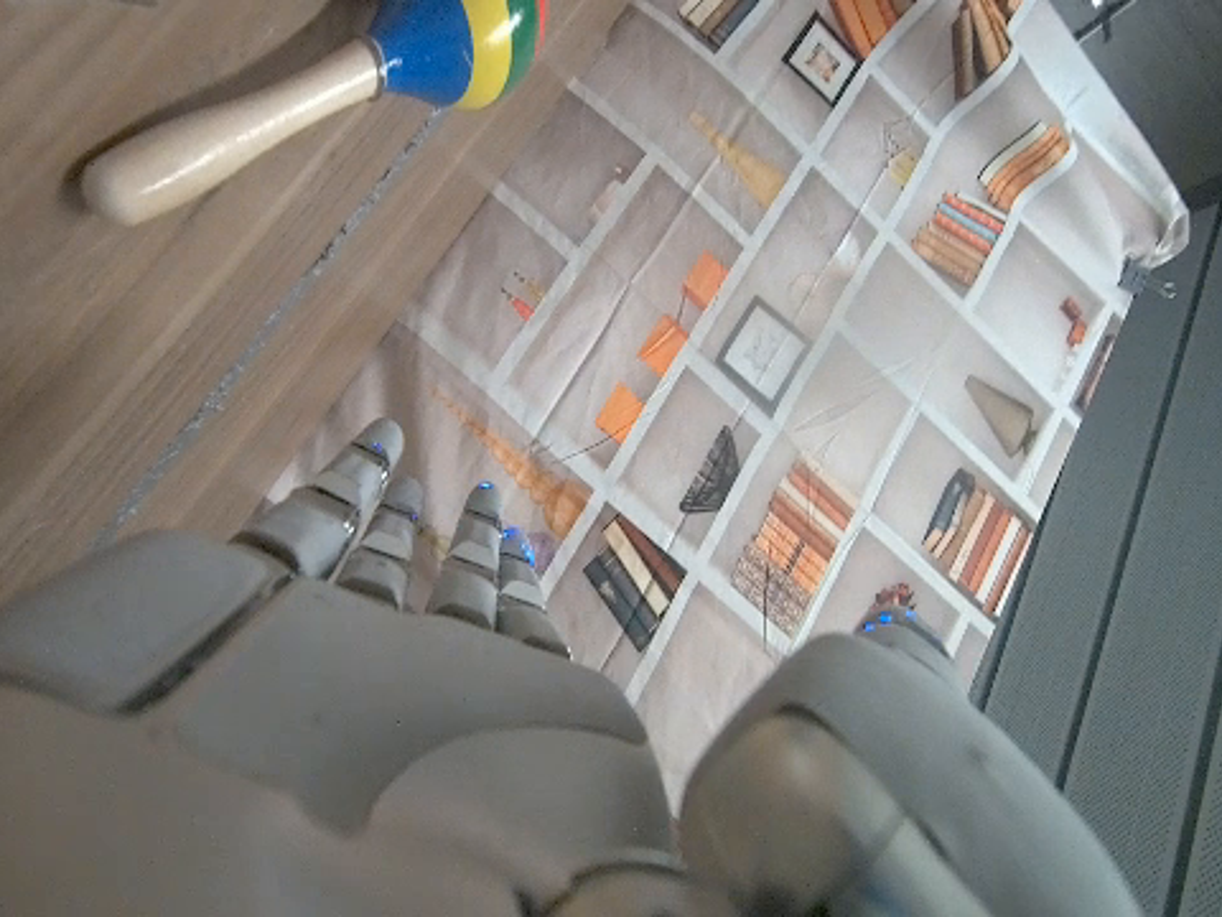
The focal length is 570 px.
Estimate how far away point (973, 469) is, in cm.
75.2
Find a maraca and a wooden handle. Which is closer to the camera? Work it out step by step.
Maraca: pixel (441, 52), depth ≈ 20.1 cm
Wooden handle: pixel (164, 166), depth ≈ 15.2 cm
Compare the depths: 15.2 < 20.1
Closer: wooden handle
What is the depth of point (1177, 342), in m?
1.471
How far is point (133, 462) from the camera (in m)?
0.264
